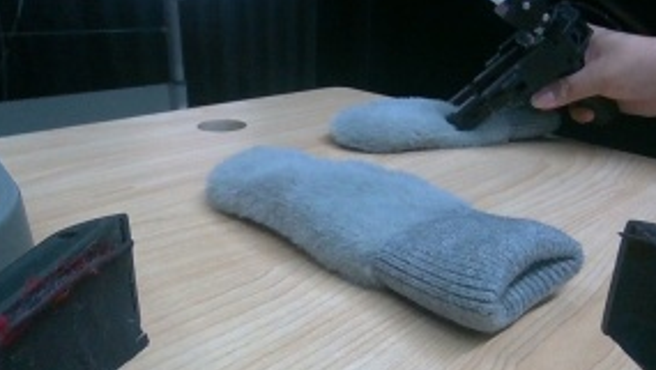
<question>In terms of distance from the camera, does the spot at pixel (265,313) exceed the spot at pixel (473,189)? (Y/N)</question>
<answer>N</answer>
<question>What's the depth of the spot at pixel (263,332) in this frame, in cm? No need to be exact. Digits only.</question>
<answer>21</answer>
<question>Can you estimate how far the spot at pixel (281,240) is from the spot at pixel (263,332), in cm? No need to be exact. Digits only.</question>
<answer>9</answer>
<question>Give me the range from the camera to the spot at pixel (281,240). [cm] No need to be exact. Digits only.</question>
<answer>29</answer>
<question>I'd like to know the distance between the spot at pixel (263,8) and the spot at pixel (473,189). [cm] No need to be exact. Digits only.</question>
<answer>202</answer>
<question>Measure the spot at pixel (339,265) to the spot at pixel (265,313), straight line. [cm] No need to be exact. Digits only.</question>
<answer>5</answer>
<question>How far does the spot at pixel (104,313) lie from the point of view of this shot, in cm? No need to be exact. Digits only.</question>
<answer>8</answer>
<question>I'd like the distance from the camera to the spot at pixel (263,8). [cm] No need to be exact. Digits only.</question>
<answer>220</answer>
